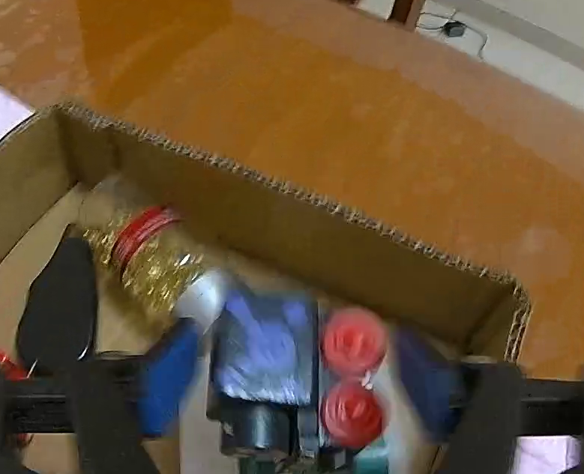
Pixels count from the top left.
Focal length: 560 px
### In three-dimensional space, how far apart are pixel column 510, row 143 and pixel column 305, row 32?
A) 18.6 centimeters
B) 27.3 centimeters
A)

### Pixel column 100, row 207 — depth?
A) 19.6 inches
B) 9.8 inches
B)

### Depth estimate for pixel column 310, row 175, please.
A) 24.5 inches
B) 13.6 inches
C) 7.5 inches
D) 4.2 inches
B)

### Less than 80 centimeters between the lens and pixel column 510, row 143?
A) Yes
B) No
A)

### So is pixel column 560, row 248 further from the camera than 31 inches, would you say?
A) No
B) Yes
A)

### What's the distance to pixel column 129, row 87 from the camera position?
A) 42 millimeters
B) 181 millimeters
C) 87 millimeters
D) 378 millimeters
D)

